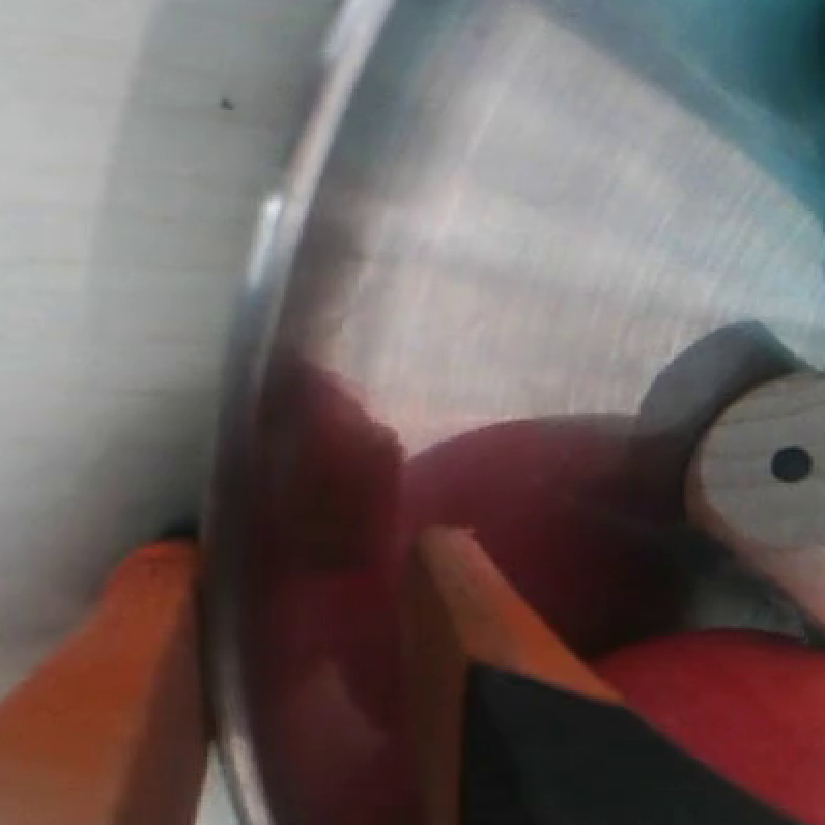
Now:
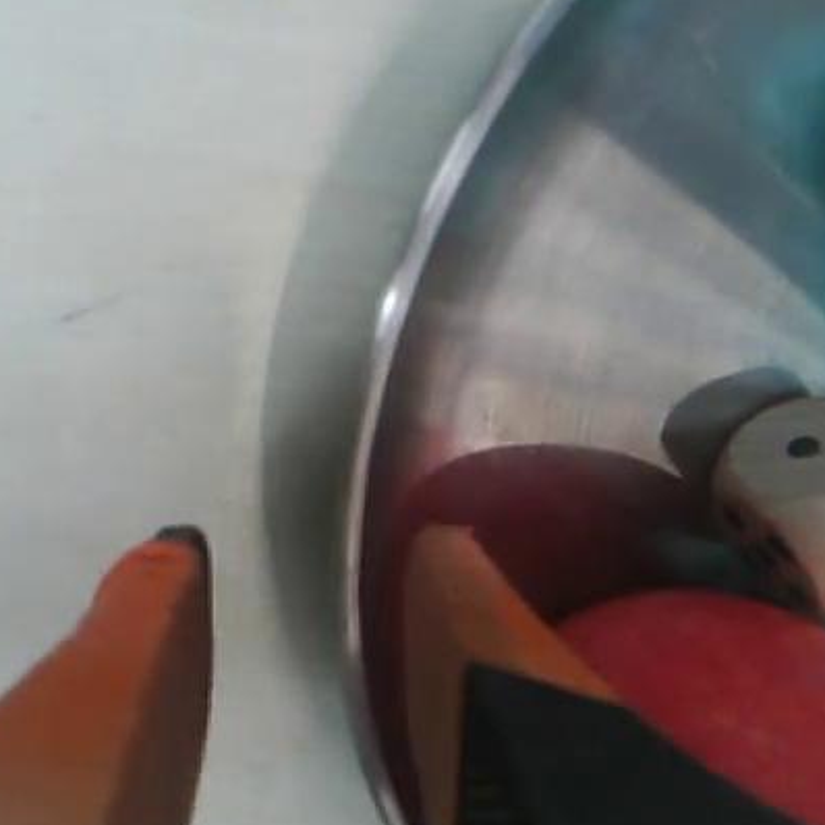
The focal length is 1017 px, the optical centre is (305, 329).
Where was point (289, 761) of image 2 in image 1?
out of view
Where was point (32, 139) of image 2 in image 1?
out of view
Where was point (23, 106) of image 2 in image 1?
out of view
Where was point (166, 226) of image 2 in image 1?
out of view
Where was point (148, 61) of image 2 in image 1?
out of view
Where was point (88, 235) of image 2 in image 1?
out of view
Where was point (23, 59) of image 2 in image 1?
out of view
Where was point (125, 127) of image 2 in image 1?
out of view
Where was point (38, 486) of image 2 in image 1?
out of view
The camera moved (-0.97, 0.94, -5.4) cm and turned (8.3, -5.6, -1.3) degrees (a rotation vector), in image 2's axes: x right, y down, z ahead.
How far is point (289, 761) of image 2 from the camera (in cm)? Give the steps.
Match in image 1: out of view, so can't triangulate
Depth by eye ≈ 18.7 cm
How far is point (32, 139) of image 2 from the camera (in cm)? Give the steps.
Match in image 1: out of view, so can't triangulate
Depth by eye ≈ 14.5 cm
